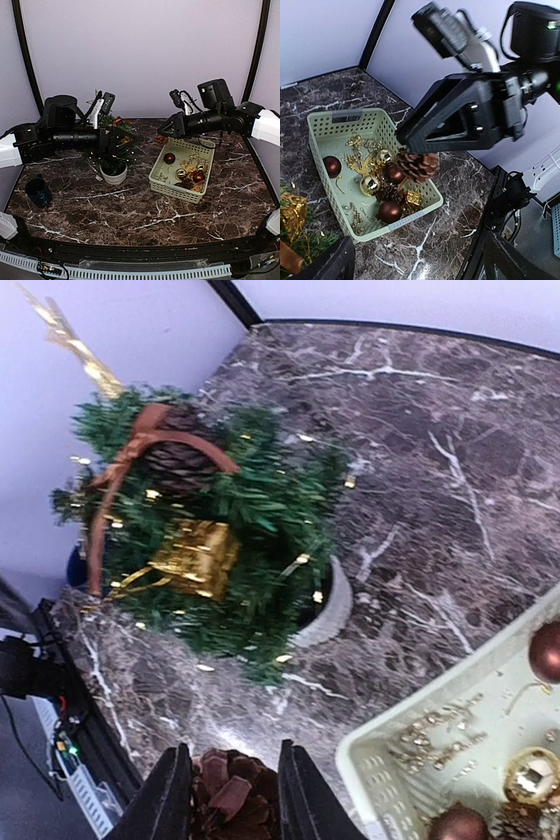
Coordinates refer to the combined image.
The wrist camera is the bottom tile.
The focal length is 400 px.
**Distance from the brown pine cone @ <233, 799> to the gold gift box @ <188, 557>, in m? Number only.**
0.115

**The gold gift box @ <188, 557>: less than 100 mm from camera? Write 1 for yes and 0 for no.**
0

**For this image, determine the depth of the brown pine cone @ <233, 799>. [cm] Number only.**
9.5

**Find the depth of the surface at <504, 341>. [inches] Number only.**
17.1

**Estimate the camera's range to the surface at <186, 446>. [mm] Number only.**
178

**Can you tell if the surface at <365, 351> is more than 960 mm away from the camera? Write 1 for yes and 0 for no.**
0

